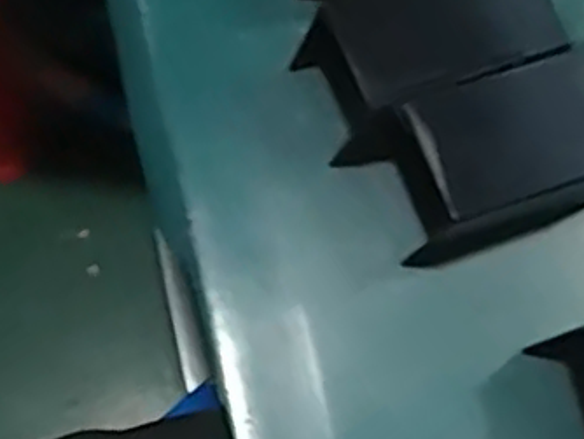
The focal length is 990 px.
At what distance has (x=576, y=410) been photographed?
0.428 m

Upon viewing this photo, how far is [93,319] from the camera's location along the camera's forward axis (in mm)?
1169

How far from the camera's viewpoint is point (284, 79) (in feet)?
1.546

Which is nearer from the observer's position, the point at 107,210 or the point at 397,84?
the point at 397,84

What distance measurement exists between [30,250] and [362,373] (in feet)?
2.701

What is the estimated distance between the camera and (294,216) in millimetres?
452

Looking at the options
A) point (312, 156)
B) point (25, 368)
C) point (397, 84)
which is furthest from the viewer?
point (25, 368)

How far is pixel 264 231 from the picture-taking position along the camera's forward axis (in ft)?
1.474

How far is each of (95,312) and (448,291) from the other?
0.790 m

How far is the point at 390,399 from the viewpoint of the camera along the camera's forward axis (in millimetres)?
432

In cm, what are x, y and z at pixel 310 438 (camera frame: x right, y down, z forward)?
(0.8, 9.4, 43.0)

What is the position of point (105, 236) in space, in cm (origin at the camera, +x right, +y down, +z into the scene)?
(-22.5, 2.1, 118.1)

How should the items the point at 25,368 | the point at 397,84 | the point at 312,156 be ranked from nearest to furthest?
the point at 397,84, the point at 312,156, the point at 25,368

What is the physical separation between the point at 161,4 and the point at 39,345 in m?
0.760

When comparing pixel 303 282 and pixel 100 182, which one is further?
pixel 100 182

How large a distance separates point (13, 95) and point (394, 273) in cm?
82.3

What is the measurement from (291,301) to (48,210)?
80.2 centimetres

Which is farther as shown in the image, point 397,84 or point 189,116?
point 189,116

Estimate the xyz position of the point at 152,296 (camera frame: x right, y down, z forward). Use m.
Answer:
(-0.165, 0.092, 1.170)

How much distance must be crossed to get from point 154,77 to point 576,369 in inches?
9.17

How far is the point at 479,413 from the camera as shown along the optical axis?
1.407 ft

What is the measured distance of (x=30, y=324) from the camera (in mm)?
1167
